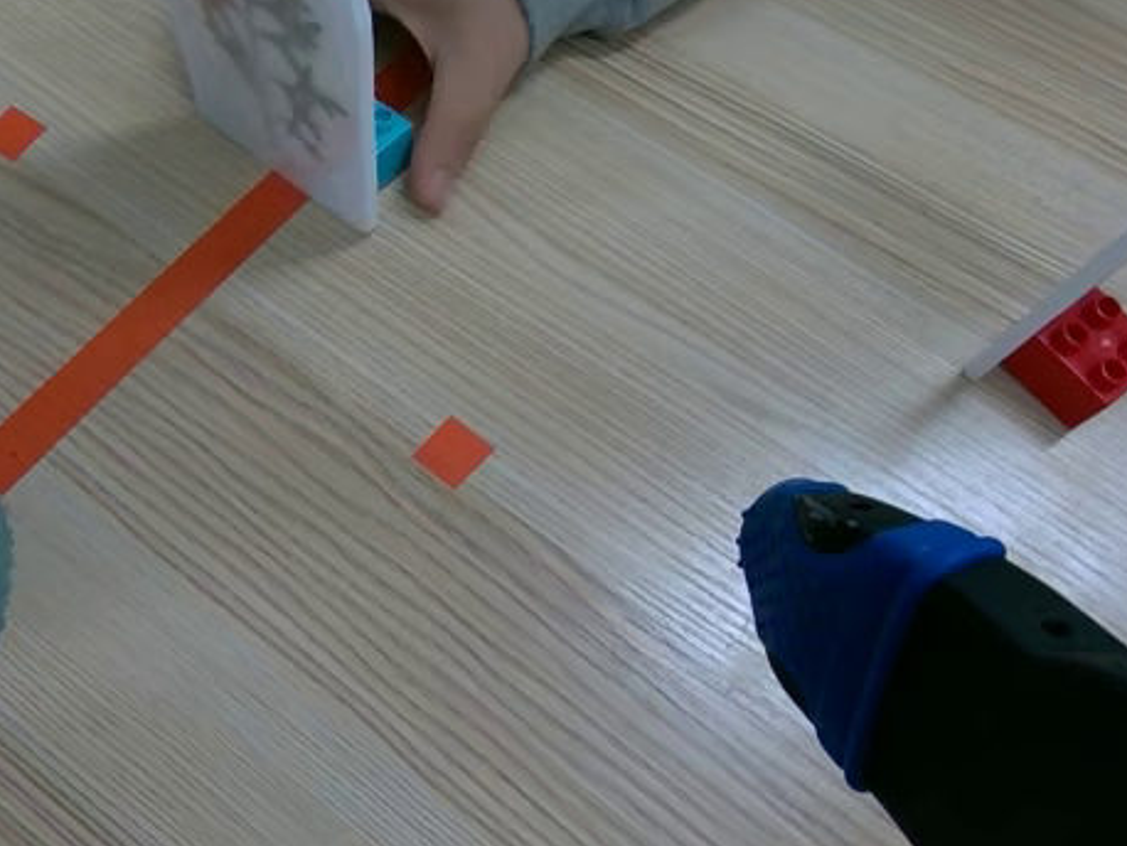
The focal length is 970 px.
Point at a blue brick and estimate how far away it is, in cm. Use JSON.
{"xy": [394, 143], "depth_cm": 35.0}
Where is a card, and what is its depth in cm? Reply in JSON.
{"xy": [259, 40], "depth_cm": 30.6}
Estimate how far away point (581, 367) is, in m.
0.335
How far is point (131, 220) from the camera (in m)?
0.356
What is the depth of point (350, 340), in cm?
33.8
